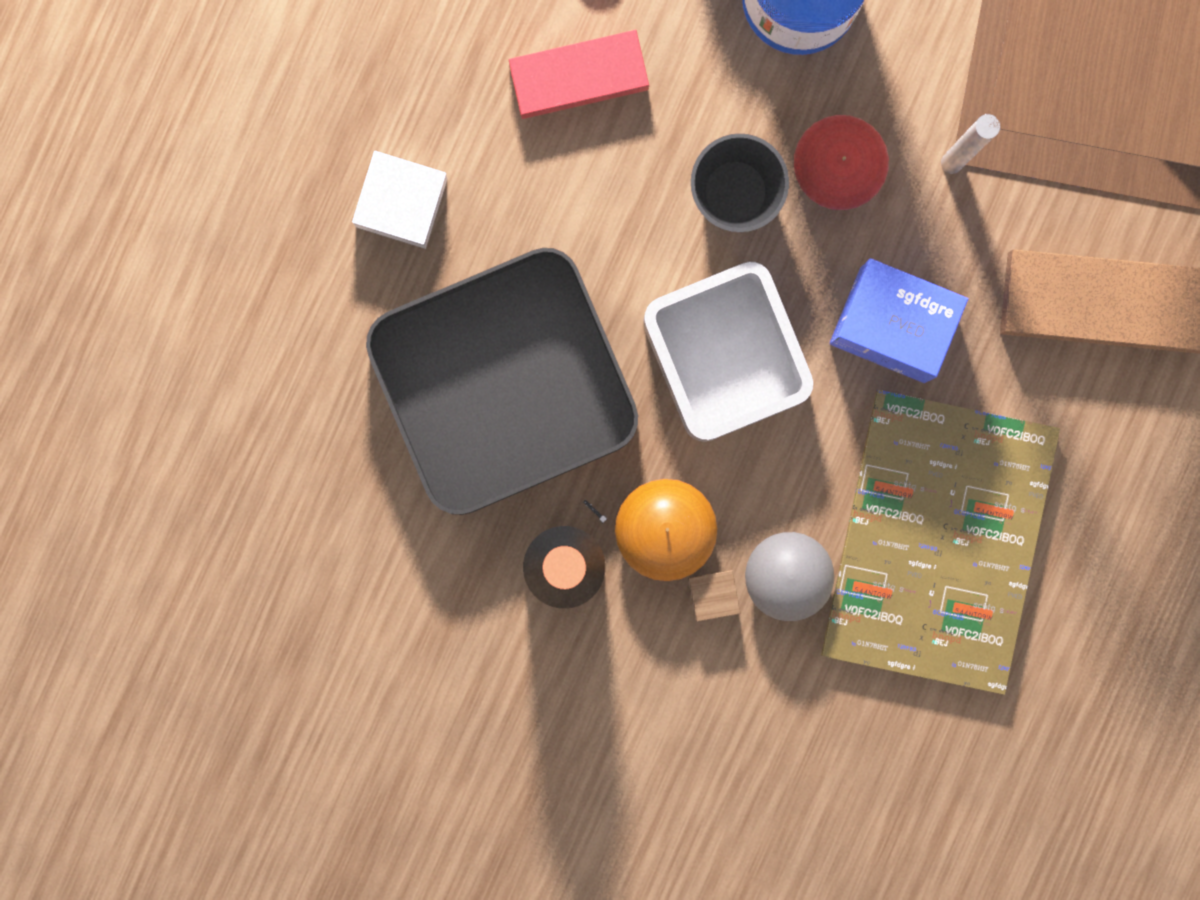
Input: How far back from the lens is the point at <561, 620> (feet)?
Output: 12 ft or so.
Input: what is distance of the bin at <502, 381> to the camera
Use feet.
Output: Depth: 12 ft.
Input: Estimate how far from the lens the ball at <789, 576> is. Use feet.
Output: I'd say 12 ft.
